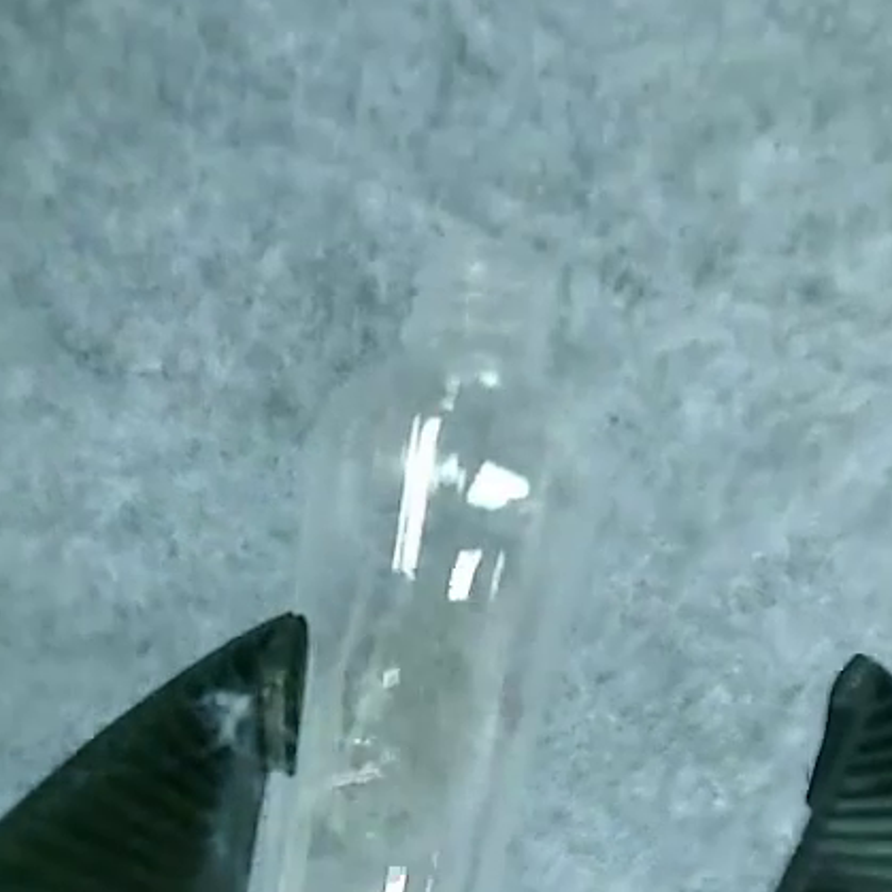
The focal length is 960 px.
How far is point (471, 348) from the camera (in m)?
0.148
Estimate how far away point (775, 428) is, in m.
0.150
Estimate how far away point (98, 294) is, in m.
0.148
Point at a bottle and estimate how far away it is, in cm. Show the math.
Location: (439, 556)
Edge pixels: (296, 591), (565, 618)
Size in pixels = √((565 − 296)² + (618 − 591)²) = 270 px
Physical size ≈ 4.8 cm
Distance from the camera = focal length × physical size / size in pixels = 960 × 4.8 / 270 = 17.1 cm
